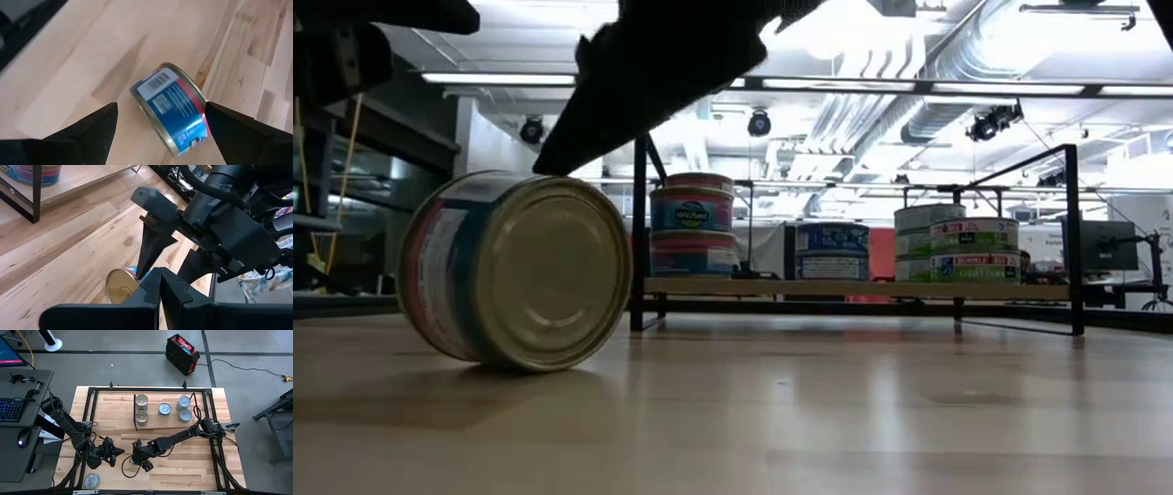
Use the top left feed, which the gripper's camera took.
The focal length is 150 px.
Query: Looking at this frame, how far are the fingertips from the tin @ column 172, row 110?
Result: About 0.6 cm.
